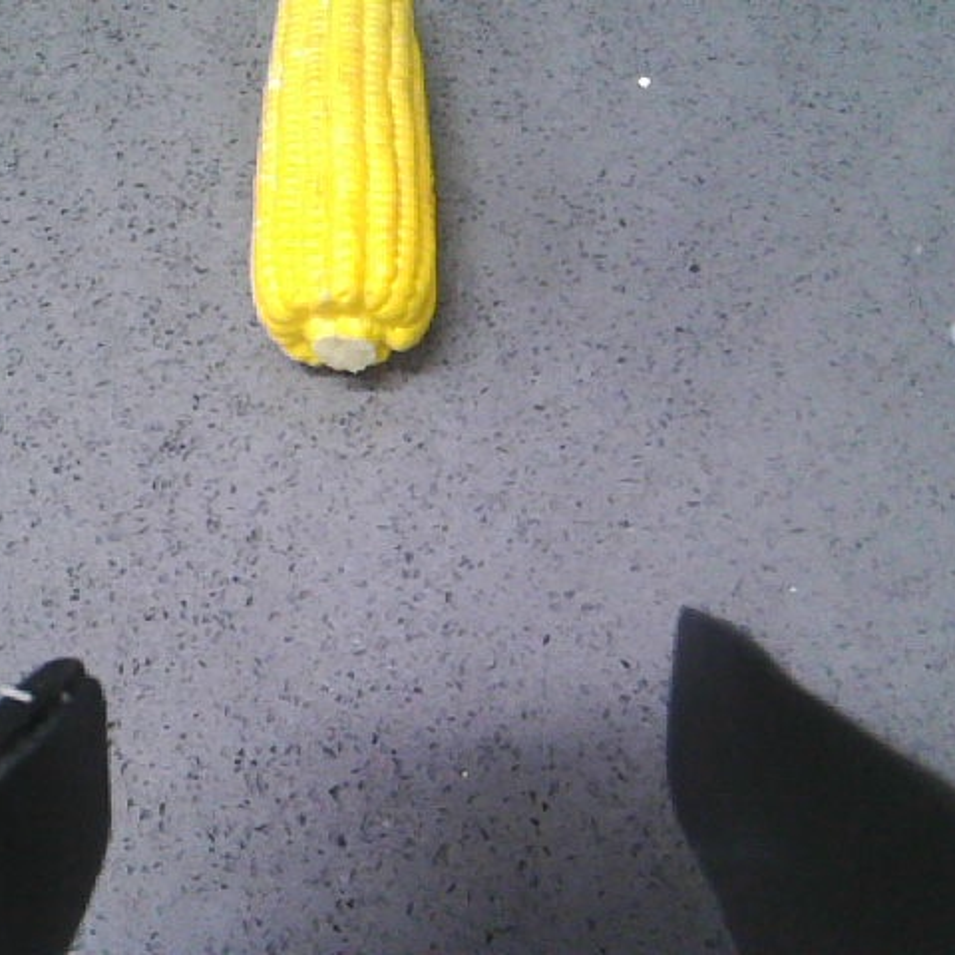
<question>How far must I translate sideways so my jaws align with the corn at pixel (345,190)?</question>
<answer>1.2 centimetres left.</answer>
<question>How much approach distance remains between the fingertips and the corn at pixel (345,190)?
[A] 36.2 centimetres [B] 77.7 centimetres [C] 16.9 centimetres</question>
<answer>C</answer>
